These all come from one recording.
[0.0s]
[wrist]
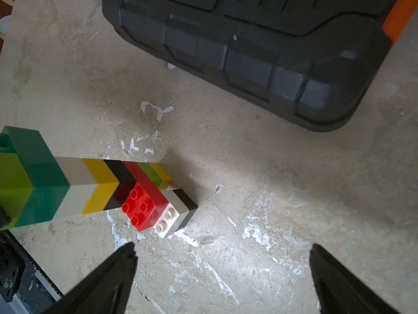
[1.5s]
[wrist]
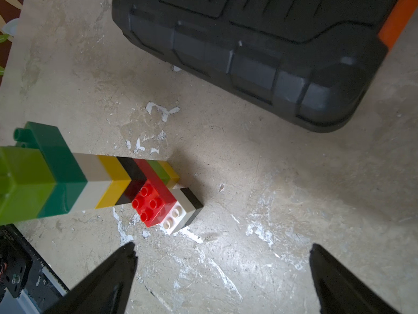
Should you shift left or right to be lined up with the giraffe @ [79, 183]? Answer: Left.
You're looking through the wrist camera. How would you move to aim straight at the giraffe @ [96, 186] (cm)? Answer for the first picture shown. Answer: 9.6 centimetres to the left; 0.3 centimetres up.
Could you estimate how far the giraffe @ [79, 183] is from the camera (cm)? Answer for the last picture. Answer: 12.9 centimetres.
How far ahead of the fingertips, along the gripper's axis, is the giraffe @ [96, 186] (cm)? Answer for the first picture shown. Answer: 5.1 centimetres.
